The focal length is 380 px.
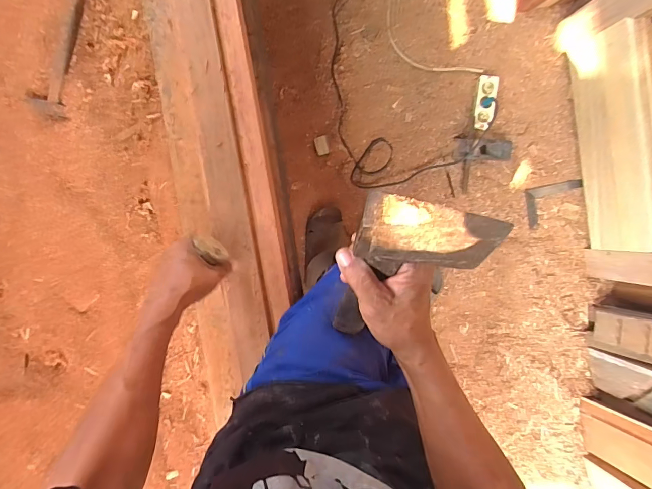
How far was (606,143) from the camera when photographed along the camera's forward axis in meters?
1.146

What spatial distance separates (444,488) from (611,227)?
3.753 ft

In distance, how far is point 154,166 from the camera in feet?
2.334

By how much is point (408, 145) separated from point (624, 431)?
3.511ft

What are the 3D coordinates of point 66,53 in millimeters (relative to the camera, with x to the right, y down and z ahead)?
(-473, -348, 686)

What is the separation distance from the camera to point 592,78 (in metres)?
1.135

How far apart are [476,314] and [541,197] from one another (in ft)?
1.464

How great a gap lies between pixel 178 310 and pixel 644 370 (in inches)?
51.05

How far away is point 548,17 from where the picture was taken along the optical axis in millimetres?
1176

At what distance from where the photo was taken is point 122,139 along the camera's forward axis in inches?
27.87

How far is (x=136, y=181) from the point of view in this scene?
71.9 cm

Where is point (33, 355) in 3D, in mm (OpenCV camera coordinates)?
(-571, 218, 736)

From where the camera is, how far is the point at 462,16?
118.9cm

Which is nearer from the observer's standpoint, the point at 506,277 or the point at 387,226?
the point at 387,226

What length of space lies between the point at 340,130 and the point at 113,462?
42.57 inches

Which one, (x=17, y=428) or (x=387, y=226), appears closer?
(x=387, y=226)

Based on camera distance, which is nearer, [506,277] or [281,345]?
[281,345]

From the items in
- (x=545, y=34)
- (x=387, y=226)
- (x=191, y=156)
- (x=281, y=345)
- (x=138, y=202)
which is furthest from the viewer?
(x=545, y=34)

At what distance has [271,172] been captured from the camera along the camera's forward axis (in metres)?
0.616

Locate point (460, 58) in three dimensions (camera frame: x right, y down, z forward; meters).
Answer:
(0.430, -0.595, 1.201)

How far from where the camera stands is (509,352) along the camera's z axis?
1262mm

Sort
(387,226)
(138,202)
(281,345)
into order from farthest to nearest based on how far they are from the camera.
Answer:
(138,202) > (281,345) > (387,226)

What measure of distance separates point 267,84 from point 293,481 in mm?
1141
